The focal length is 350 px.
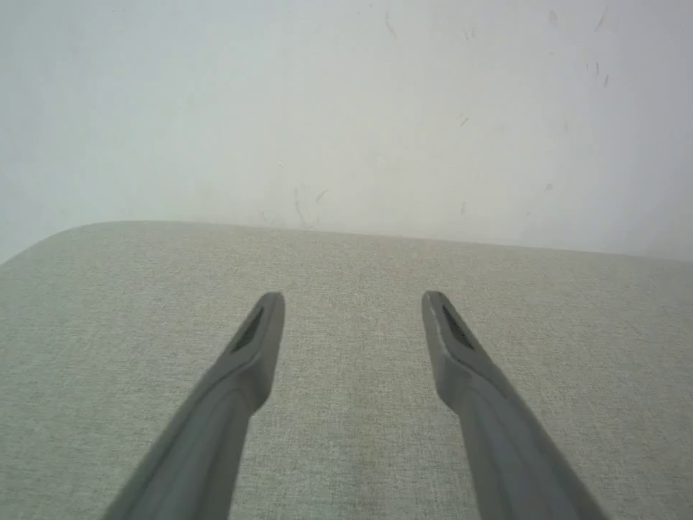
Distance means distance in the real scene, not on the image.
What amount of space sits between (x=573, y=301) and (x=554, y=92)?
336mm

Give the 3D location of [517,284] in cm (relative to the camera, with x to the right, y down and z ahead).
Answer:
(17.6, 2.5, 35.2)

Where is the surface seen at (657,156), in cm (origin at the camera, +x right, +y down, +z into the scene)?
(48.1, -16.2, 51.0)

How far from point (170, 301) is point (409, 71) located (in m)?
0.43

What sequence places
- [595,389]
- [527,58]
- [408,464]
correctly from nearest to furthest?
[408,464]
[595,389]
[527,58]

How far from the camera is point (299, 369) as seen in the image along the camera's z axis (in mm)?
248

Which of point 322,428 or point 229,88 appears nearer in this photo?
point 322,428

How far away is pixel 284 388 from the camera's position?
23.2 centimetres

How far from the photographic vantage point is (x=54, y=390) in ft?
0.73

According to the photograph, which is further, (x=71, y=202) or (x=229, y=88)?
(x=71, y=202)

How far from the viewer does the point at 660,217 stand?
1.805 ft

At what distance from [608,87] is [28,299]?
2.392 feet

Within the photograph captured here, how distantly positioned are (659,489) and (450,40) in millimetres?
531

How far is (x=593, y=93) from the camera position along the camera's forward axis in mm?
487

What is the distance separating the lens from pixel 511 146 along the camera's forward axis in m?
0.53

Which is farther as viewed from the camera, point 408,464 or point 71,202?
point 71,202

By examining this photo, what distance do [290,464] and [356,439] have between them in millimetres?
39

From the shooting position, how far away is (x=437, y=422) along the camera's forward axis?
0.21 meters

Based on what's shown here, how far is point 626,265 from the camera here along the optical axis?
400 millimetres

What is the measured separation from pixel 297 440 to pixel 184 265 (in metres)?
0.24

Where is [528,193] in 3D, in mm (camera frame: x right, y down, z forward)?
(295, -109, 560)

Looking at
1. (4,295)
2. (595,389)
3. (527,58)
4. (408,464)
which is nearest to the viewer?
(408,464)

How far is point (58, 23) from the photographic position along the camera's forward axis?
1.646 ft
